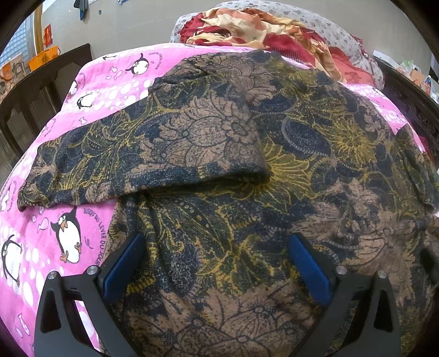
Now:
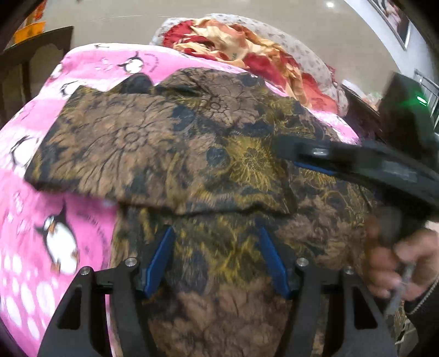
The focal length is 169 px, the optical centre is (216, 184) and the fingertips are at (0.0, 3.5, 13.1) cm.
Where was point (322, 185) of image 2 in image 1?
[361, 165]
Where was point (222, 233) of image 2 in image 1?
[219, 228]
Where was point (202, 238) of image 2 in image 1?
[198, 231]
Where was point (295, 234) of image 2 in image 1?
[315, 233]
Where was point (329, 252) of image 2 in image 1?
[361, 254]
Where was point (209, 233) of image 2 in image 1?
[206, 226]
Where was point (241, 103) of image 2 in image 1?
[255, 81]
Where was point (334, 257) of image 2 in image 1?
[368, 260]
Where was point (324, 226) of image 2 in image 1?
[362, 218]
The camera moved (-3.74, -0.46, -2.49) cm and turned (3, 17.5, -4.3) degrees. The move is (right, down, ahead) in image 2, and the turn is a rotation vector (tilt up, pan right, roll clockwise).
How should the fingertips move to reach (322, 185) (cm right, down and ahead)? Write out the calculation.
Same point in image 1: (361, 165)
Lens distortion: too large to triangulate
Depth by eye ≈ 21.9 cm
Right of the camera ≈ 16.0 cm
Down from the camera ≈ 0.2 cm
Offset = (right, down, depth) − fingertips = (16.0, 0.2, 21.9) − (0.0, 3.5, 13.1) = (16.0, -3.3, 8.8) cm
Between the fingers? no
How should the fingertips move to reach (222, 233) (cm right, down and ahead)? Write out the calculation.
Same point in image 1: (219, 228)
Lens distortion: small
Without the rotation = (219, 228) rotated by (-3, -17.5, 4.3) degrees = (162, 238)
Parallax in x = 162 − 222 = -60 px
Pixels from centre = 162 − 216 = -54 px
Depth = (focal length × move right − pixels from centre × move ahead) ÷ parallax = (169 × (-3.74) − (-54) × (-2.49)) ÷ (-60) = (-632.06 − 134.46) ÷ (-60) = -766.52 ÷ (-60) = 12.8 cm
Right of the camera ≈ 0.5 cm
Down from the camera ≈ 3.9 cm
Offset = (right, down, depth) − fingertips = (0.5, 3.9, 12.8) − (0.0, 3.5, 13.1) = (0.5, 0.4, -0.3) cm
Between the fingers? yes
